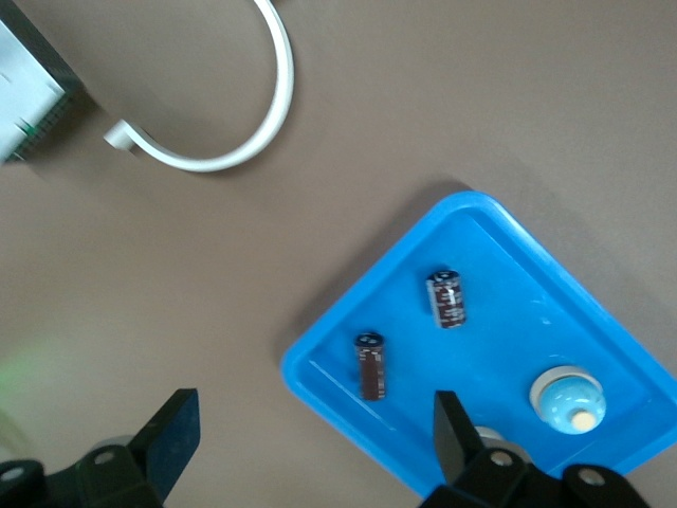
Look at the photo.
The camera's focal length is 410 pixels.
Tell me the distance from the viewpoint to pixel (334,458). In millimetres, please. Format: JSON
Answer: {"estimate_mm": 464}
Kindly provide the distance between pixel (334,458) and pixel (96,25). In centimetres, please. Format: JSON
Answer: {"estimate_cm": 48.6}
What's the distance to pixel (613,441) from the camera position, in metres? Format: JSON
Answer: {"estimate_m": 0.409}
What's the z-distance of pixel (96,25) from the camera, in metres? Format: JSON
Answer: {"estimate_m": 0.348}
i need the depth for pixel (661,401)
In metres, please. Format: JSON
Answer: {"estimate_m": 0.390}
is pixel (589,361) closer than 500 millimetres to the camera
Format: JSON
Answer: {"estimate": true}
